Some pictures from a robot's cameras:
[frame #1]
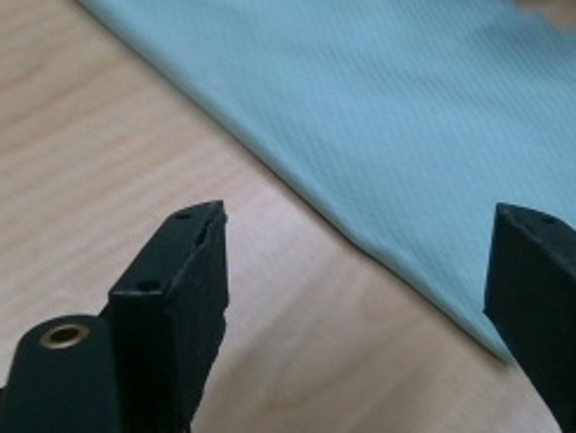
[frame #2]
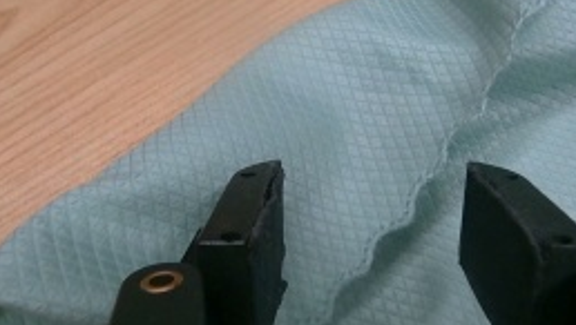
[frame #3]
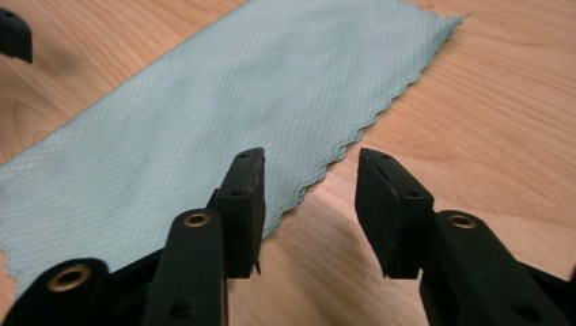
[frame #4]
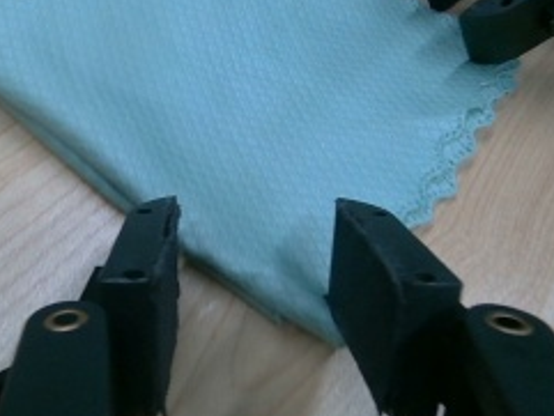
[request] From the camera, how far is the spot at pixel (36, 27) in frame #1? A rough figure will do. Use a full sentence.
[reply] The spot at pixel (36, 27) in frame #1 appears at a camera distance of 7 in.
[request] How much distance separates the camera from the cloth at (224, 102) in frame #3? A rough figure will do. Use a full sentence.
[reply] Relative to the camera, the cloth at (224, 102) in frame #3 sits at a depth of 6 in.
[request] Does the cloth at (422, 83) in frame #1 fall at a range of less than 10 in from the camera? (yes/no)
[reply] Yes.
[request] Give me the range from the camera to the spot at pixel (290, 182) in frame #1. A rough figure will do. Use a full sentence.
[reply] Looking through the camera, the spot at pixel (290, 182) in frame #1 is about 6 in away.
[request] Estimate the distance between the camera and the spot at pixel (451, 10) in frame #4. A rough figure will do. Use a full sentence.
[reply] The camera sees the spot at pixel (451, 10) in frame #4 at a depth of 7 in.
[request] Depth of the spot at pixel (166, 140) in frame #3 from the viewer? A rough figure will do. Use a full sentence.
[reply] The spot at pixel (166, 140) in frame #3 lies at roughly 6 in from the camera.
